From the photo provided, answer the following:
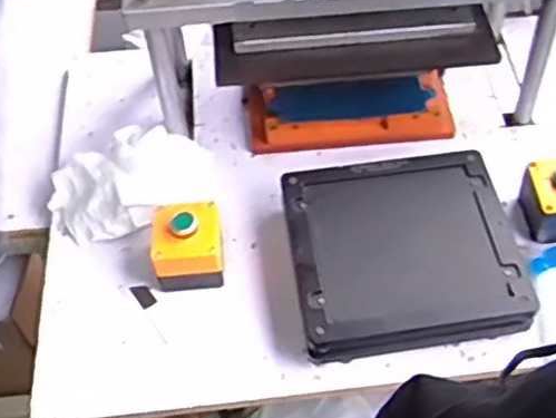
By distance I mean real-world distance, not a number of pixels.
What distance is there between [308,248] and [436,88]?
31.5cm

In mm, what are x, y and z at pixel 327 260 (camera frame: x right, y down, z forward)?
(53, 55, 840)

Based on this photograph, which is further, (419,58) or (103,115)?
(103,115)

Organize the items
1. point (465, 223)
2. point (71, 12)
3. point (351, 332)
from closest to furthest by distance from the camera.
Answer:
point (351, 332), point (465, 223), point (71, 12)

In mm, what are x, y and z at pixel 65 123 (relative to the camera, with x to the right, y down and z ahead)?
(-271, -109, 1030)

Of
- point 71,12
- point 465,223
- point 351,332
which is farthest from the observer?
point 71,12

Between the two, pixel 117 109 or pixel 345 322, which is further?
pixel 117 109

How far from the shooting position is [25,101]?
1.04 meters

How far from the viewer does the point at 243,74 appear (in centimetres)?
89.0

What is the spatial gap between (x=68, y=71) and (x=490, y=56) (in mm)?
557

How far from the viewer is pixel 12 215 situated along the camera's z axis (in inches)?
37.65

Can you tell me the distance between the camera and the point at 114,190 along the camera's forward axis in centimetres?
89.3

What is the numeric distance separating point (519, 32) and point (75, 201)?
25.75 inches

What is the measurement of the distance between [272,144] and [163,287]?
23.0 centimetres

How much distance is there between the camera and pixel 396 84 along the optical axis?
1018mm

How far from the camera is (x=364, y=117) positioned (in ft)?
3.33

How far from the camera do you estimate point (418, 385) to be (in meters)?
0.41

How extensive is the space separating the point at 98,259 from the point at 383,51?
15.77 inches

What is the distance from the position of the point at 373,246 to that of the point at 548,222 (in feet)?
0.68

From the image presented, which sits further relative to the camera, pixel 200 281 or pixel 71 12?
pixel 71 12

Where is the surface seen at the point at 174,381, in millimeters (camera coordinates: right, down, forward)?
(-105, 175, 794)

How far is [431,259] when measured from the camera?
2.694 feet

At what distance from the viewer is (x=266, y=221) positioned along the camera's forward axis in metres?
0.93
